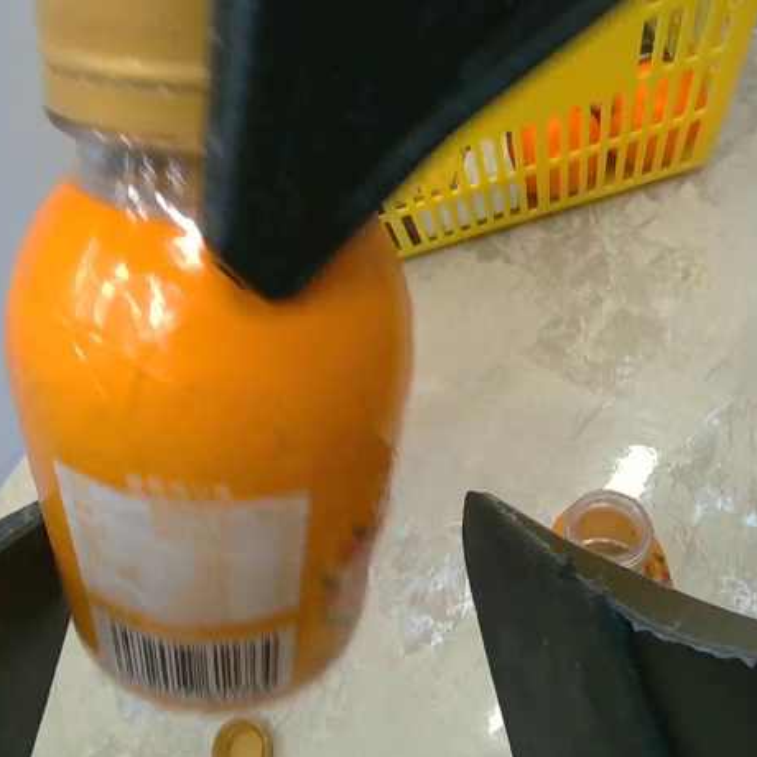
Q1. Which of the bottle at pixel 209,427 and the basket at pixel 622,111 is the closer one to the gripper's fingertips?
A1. the bottle

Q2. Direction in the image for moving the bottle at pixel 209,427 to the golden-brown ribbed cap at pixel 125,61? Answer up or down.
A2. up

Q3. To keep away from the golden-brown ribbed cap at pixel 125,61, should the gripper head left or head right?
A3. right

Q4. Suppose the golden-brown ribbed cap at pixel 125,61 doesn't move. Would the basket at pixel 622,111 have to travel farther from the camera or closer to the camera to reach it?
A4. closer

